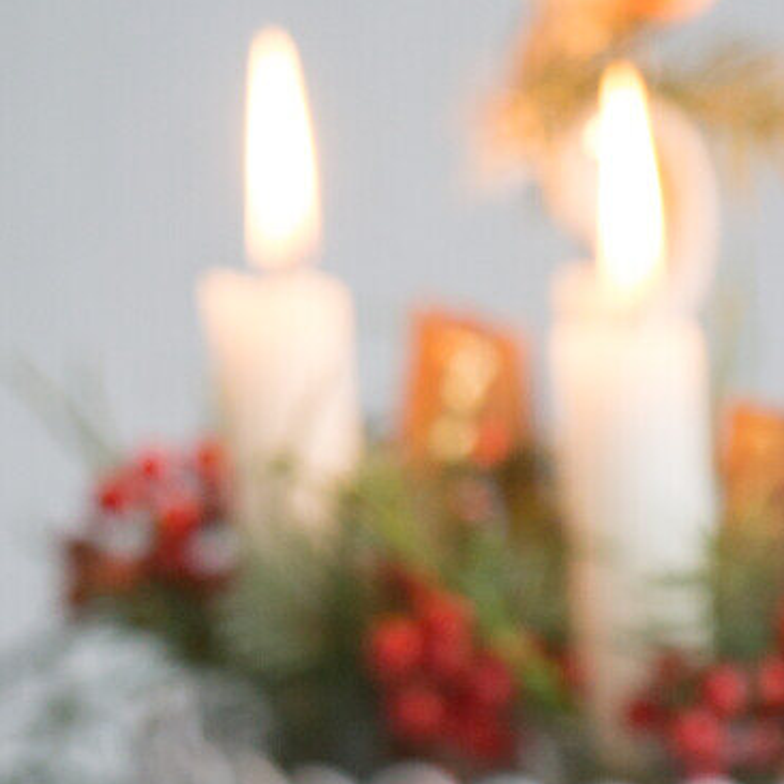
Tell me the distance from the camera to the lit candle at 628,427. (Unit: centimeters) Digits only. 69.3
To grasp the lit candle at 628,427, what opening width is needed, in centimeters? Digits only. 2.9
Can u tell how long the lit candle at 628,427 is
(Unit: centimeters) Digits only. 13.5
